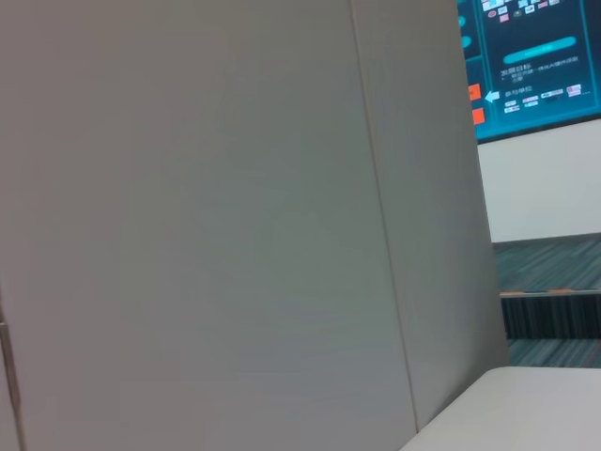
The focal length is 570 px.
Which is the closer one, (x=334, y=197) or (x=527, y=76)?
(x=334, y=197)

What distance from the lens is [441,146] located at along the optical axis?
743 millimetres

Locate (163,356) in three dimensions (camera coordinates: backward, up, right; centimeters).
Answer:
(-38.2, -8.6, -8.7)

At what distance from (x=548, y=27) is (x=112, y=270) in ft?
13.134

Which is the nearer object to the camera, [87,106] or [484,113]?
[87,106]

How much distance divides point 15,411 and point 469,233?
2.041ft

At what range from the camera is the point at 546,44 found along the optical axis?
12.273 feet

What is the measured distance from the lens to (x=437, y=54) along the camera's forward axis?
2.480ft

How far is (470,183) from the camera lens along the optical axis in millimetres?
809

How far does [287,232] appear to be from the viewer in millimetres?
487

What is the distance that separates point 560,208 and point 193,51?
401.9 centimetres

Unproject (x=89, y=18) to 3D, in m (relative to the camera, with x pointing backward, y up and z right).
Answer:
(-0.356, 0.129, -0.126)

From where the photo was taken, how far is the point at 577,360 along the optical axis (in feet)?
8.682

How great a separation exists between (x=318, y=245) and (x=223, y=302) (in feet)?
0.412

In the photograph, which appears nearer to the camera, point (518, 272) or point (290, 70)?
point (290, 70)

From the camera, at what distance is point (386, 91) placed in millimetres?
635

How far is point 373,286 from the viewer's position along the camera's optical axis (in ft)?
1.921

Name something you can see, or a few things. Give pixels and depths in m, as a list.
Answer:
- blue screen (536, 56): 3.785 m
